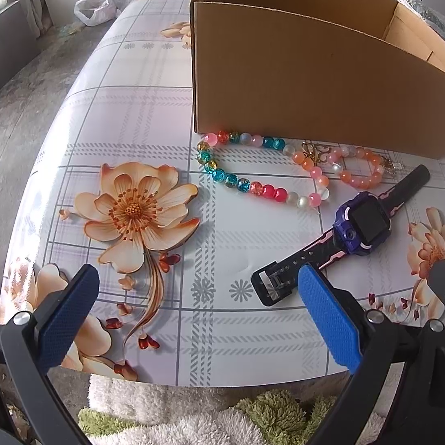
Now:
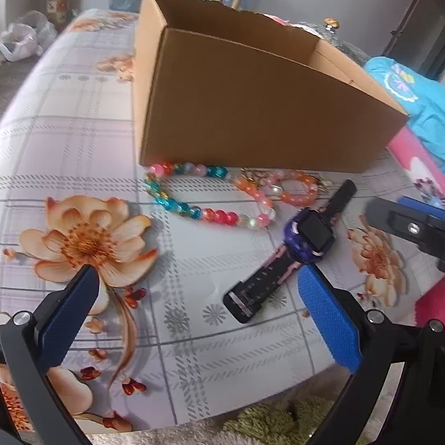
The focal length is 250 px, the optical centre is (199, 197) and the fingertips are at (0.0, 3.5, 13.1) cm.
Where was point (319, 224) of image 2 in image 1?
[375, 213]
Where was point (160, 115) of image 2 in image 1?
[206, 86]
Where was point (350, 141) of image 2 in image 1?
[424, 122]
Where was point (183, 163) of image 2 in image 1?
[239, 133]
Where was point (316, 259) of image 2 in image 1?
[362, 251]
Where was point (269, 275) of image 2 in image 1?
[307, 260]
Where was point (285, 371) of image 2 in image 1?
[296, 363]
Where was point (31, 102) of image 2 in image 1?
[94, 73]
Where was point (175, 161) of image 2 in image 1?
[230, 130]
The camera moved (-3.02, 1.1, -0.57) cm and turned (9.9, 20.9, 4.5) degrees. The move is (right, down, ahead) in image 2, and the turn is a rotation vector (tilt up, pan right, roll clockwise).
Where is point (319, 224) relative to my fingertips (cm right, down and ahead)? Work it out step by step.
In image 1: (375, 213)
Lens distortion: too large to triangulate
Depth by eye ~ 19.4 cm
Right of the camera ~ 10.2 cm
Down from the camera ~ 2.3 cm
Offset = (right, down, depth) - fingertips = (10.2, 2.3, 19.4) - (0.0, 3.5, 13.1) = (10.2, -1.2, 6.3) cm
Would closing now pinch that exact spot? no
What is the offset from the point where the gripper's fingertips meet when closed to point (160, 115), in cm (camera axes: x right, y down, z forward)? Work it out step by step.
In image 1: (206, 86)
Lens distortion: small
Corrected for the turn = (206, 86) rotated by (-9.9, -20.9, -4.5) degrees = (106, 133)
Disparity in x = 106 - 160 = -54 px
Pixels from centre = 106 - 199 = -93 px
Depth = (focal length * move right - pixels from centre * move ahead) / disparity = (250 * (-3.02) - (-93) * (-0.57)) / (-54) = (-755 - 53.01) / (-54) = -808.01 / (-54) = 15.0 cm
Right of the camera ~ -2.4 cm
Down from the camera ~ -5.2 cm
Offset = (right, down, depth) - fingertips = (-2.4, -5.2, 15.0) - (0.0, 3.5, 13.1) = (-2.4, -8.7, 1.9) cm
Would closing now pinch that exact spot? no
